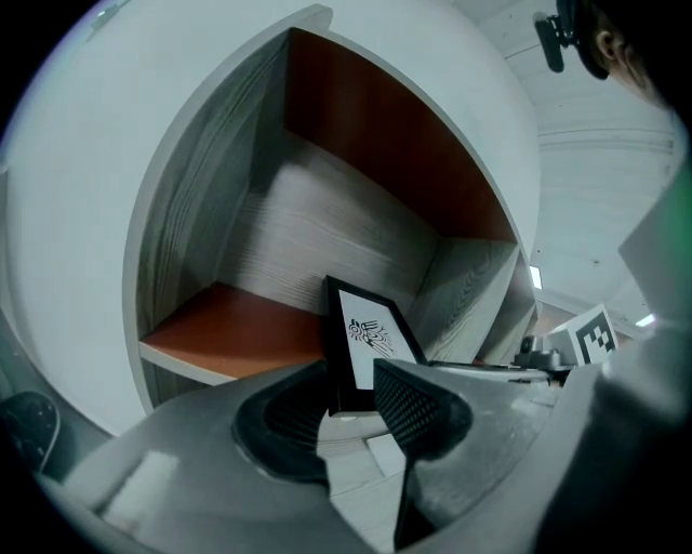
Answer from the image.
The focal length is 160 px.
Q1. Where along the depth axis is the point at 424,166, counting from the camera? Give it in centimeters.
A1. Looks like 13.1 cm.

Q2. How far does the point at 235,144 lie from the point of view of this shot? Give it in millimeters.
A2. About 81 mm from the camera.

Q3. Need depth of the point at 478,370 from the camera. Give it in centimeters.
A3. That's 10.0 cm.

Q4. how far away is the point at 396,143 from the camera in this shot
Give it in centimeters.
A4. 11.9 cm.

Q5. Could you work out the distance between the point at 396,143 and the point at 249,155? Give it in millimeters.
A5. It's about 131 mm.

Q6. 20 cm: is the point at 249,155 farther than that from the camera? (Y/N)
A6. N

